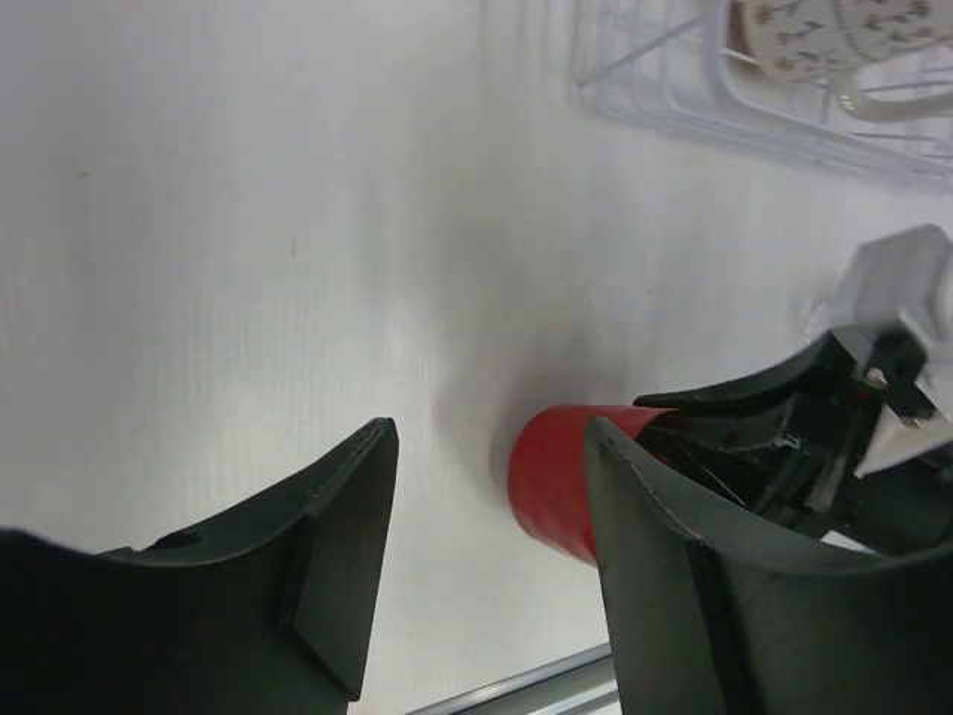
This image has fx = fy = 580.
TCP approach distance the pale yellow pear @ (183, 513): no pale yellow pear in this image
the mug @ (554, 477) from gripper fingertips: 16.6 cm
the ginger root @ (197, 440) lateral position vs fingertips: ginger root not found
